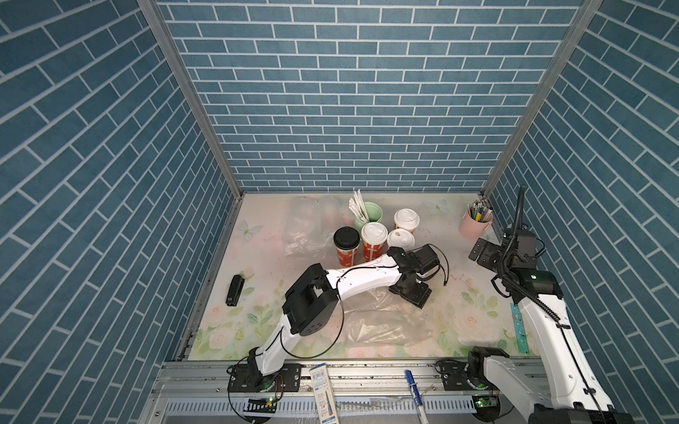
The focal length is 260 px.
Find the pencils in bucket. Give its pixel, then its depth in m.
(481, 211), 0.965 m
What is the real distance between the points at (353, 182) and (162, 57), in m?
0.796
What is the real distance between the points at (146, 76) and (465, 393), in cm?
125.0
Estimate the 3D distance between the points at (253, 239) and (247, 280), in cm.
19.1
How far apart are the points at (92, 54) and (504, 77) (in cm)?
111.9
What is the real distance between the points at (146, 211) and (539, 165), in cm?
126.2
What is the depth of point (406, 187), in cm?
126.3
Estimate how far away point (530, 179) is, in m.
0.972
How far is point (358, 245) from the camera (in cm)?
85.9
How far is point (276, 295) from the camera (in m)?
0.910
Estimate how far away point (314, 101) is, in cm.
93.0
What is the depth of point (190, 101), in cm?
89.8
